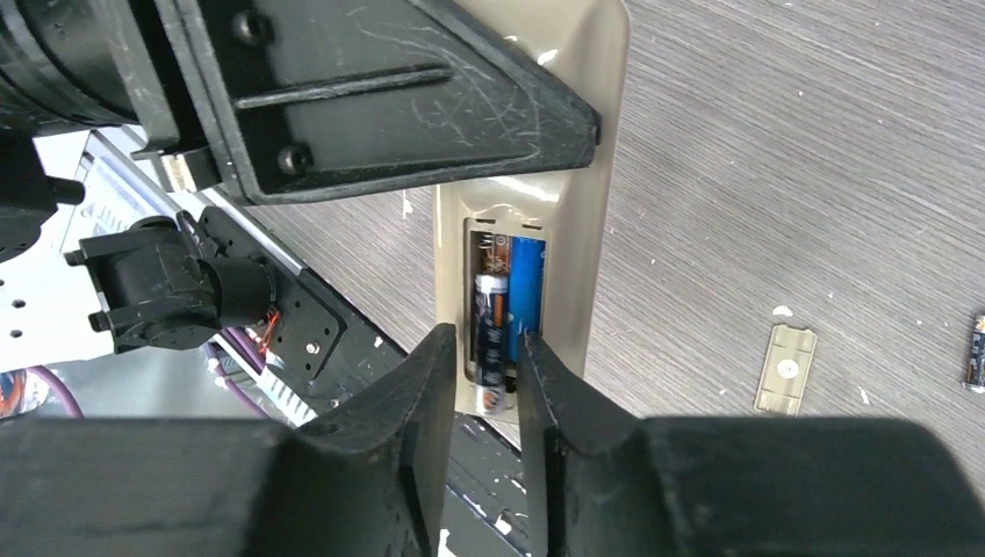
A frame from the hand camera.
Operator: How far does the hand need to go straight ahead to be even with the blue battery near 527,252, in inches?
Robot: 0.4 inches
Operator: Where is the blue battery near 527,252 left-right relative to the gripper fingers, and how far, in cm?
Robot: right by 1.2 centimetres
